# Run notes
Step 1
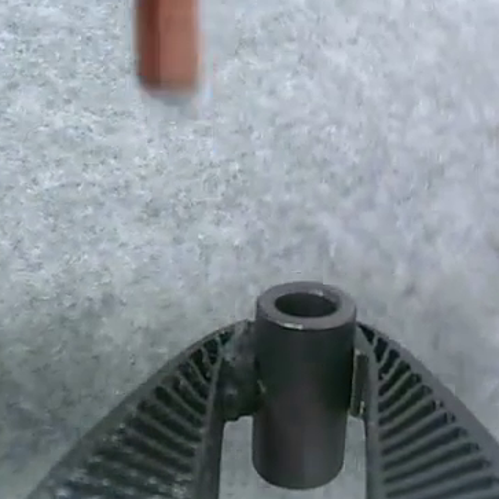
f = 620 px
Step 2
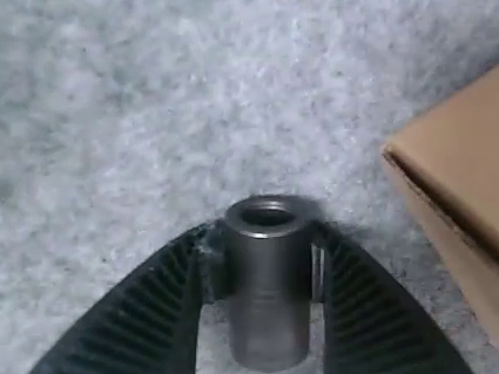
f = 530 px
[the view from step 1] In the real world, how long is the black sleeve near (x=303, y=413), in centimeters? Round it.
4 cm, roughly.

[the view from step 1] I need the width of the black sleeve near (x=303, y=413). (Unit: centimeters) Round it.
Roughly 2 cm.

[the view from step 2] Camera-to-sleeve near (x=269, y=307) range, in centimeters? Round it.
Its depth is about 11 cm.

